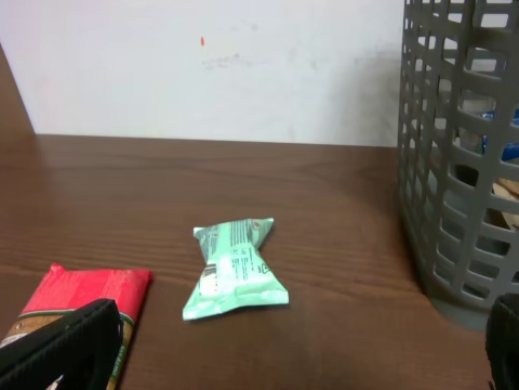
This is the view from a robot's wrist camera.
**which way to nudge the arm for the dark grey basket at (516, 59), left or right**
right

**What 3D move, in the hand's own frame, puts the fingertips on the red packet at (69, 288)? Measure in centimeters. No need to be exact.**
left: 18 cm, down: 13 cm, forward: 16 cm

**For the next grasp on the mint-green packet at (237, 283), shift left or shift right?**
left

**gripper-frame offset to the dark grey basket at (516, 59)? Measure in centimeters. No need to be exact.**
right: 11 cm, up: 6 cm, forward: 11 cm

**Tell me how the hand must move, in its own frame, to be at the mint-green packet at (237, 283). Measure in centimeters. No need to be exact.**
left: 4 cm, down: 13 cm, forward: 16 cm

